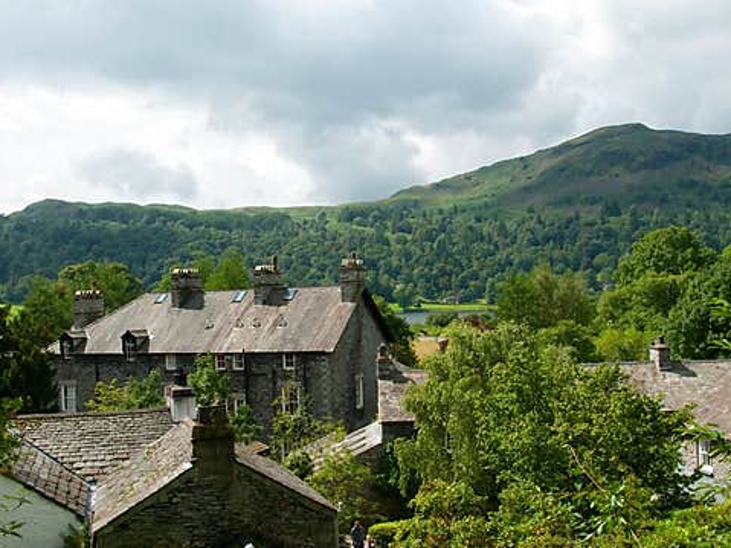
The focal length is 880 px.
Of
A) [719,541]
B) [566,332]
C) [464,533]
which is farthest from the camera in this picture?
[566,332]

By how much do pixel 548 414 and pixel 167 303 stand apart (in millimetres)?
35666

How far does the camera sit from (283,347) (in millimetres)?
46337

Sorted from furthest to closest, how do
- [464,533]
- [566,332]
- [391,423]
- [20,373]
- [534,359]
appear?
[566,332], [20,373], [391,423], [534,359], [464,533]

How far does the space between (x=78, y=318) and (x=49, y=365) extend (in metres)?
13.5

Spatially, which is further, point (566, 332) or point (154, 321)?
point (566, 332)

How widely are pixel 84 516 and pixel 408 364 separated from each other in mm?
45241

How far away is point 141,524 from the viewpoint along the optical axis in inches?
689

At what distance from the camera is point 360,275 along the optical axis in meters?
46.2

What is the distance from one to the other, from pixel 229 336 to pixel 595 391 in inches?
1228

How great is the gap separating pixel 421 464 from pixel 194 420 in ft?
38.7

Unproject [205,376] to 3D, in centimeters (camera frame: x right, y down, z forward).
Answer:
(-811, 520, 4431)

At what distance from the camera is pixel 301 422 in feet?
140

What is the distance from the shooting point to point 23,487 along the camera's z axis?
18809 mm

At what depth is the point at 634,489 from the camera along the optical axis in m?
13.1

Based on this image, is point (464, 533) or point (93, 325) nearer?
point (464, 533)

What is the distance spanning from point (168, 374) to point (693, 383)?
92.0ft

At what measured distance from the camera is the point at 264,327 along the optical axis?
4808cm

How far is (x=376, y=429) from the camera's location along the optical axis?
3490 cm

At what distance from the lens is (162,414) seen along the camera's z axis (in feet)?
83.7

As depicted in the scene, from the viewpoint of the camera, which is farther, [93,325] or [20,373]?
[93,325]

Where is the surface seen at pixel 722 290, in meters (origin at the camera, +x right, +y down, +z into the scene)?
(25.34, 1.24, 62.61)

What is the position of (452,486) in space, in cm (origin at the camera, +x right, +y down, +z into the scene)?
(194, 473, 1936)
